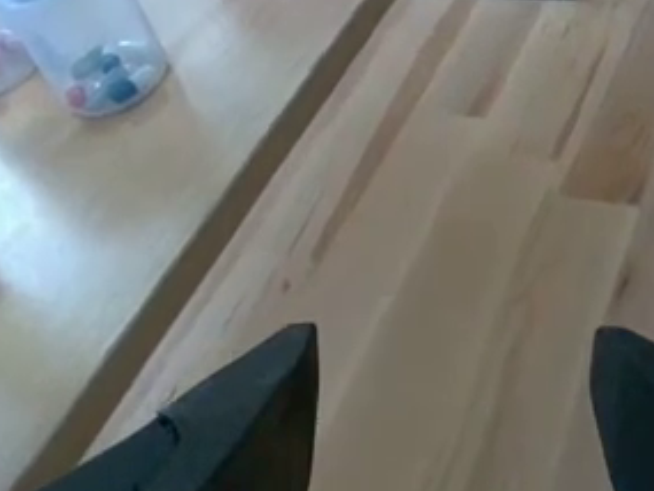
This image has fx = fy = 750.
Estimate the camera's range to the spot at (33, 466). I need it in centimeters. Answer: 15.2
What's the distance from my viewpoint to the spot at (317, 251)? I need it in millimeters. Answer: 364
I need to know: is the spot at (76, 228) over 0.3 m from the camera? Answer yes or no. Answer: No.
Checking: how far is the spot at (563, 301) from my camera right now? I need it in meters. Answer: 0.304
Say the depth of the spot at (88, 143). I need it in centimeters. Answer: 21.7
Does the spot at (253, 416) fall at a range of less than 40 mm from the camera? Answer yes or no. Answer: No.
